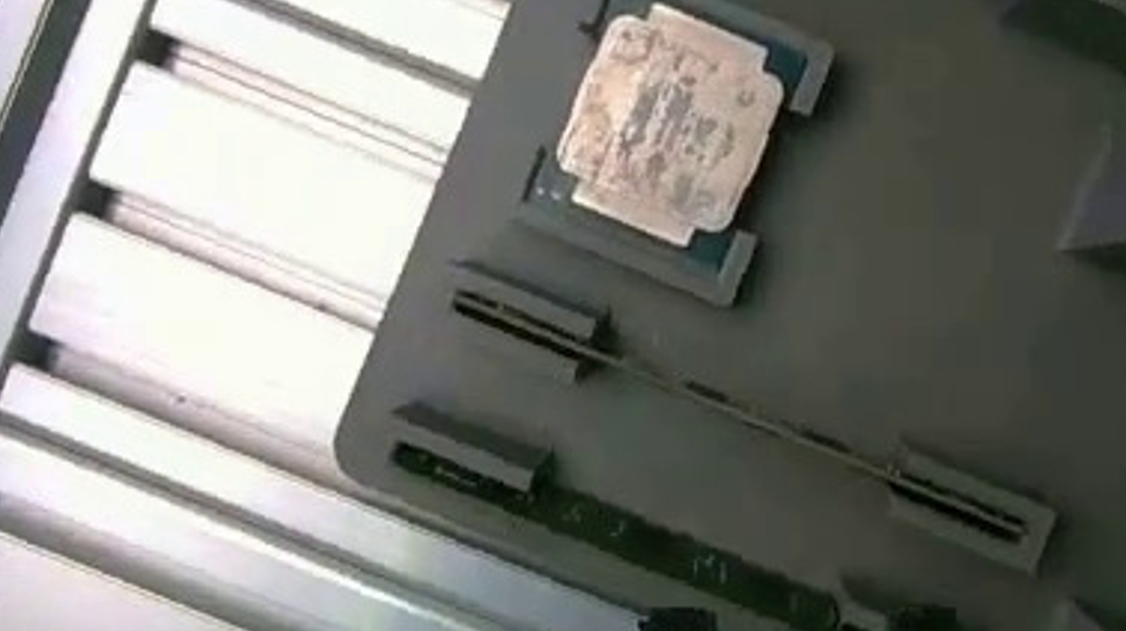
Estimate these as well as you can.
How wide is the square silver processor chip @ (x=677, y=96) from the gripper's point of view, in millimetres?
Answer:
44 millimetres
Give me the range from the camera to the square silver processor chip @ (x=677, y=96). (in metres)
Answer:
0.265 metres
